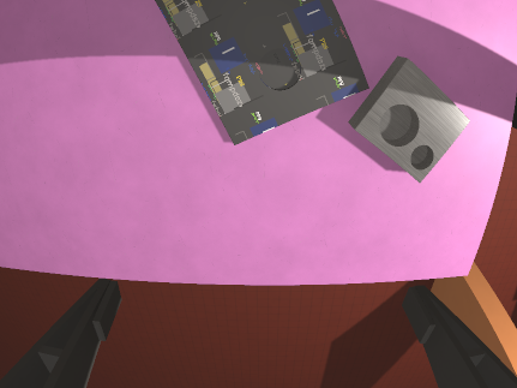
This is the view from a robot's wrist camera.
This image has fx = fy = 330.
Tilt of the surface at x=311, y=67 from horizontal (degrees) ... 0
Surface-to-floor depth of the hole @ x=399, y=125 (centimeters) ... 2.4
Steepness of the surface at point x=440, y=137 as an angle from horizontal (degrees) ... 0
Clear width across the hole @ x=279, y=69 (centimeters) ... 4.6
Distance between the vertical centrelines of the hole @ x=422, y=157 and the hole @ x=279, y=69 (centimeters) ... 18.9
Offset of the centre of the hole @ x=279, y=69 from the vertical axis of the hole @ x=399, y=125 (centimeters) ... 14.2
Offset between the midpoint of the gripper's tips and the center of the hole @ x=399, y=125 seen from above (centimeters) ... 14.6
